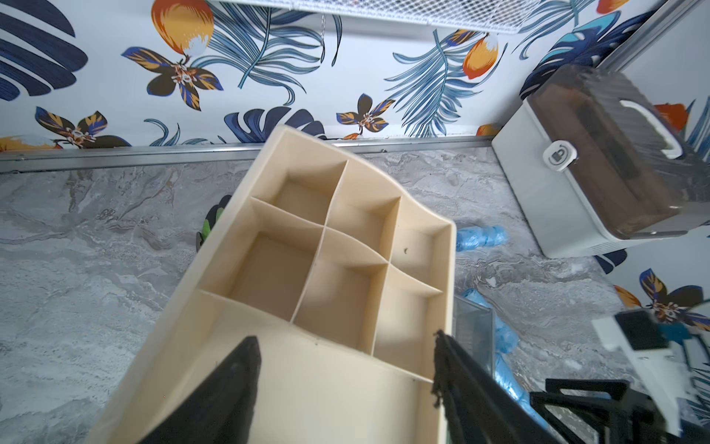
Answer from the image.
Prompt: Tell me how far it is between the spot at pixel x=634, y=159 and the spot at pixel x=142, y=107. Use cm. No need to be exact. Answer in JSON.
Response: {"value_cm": 81}

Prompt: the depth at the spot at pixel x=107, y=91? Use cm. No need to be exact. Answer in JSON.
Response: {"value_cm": 38}

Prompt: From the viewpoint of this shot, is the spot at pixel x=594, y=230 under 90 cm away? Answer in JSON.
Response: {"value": true}

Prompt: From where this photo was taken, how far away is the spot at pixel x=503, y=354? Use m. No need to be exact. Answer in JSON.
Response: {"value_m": 0.42}

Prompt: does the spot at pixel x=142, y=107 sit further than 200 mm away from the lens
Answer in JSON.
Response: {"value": true}

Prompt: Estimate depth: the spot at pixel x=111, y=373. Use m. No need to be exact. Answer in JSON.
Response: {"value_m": 0.31}

